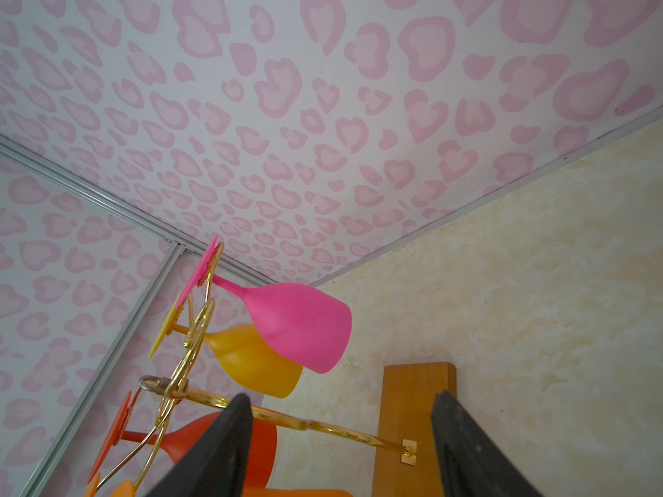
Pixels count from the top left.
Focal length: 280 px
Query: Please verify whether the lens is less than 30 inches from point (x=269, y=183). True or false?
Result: True
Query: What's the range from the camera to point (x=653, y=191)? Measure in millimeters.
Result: Roughly 294 millimeters
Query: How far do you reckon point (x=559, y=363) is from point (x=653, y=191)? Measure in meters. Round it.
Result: Roughly 0.20 meters
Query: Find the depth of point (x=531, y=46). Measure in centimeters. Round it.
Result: Roughly 33 centimeters
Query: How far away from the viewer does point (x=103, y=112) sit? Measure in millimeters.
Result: Roughly 579 millimeters
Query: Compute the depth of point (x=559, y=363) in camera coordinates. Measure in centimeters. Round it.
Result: Roughly 29 centimeters
